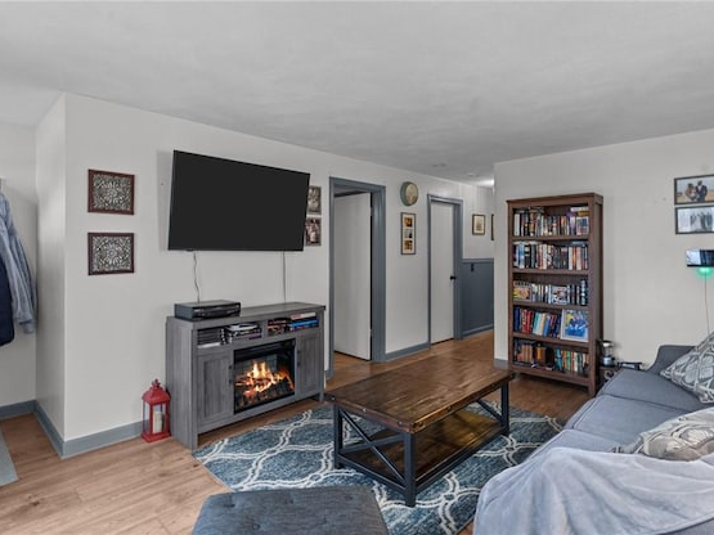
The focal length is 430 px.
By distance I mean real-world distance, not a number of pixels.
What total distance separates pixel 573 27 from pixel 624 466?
1.86 metres

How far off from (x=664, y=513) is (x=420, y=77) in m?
2.30

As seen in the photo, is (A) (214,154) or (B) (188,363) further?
(A) (214,154)

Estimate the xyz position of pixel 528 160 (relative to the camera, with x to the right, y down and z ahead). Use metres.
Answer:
(1.83, -1.15, 4.70)

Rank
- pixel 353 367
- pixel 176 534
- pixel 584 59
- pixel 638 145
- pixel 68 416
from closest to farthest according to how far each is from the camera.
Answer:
pixel 176 534 < pixel 584 59 < pixel 68 416 < pixel 638 145 < pixel 353 367

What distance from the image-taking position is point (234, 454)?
2777 millimetres

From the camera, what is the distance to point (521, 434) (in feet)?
10.1

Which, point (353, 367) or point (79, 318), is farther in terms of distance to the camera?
point (353, 367)

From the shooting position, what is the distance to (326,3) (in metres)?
1.79

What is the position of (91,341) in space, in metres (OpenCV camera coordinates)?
(-1.78, 0.50, 2.87)

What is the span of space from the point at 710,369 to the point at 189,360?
3200 millimetres

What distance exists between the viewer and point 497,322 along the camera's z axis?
195 inches

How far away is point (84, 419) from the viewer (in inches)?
112

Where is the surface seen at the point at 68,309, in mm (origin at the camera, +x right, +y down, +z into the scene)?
(-1876, 272, 2772)

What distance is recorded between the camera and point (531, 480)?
1288 mm

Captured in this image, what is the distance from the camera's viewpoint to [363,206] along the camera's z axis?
526 cm

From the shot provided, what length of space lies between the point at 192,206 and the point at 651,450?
9.77 feet

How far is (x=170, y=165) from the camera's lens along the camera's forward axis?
128 inches

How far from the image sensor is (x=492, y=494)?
4.74 feet

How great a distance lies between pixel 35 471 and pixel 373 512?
89.2 inches

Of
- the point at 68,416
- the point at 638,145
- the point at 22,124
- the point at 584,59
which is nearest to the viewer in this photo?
the point at 584,59

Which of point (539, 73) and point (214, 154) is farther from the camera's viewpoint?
point (214, 154)

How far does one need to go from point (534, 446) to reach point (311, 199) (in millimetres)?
2795
